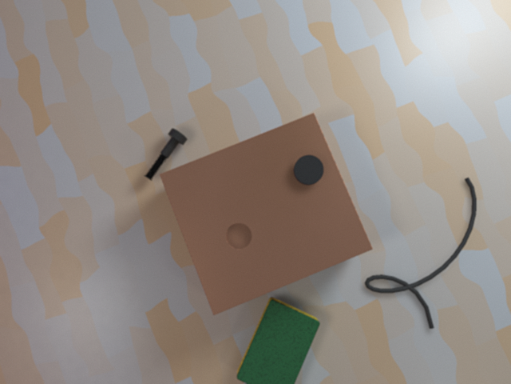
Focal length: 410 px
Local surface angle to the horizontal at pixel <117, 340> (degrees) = 0
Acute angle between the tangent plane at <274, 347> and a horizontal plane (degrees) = 0
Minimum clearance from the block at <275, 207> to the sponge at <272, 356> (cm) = 1.4
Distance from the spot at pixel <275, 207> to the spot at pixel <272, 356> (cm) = 16.4
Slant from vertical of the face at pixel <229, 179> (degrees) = 90
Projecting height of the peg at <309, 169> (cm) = 0.7
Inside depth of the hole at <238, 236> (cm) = 0.6
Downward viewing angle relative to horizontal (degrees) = 84
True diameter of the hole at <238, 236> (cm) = 2.7
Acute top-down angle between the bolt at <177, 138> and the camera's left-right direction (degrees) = 56
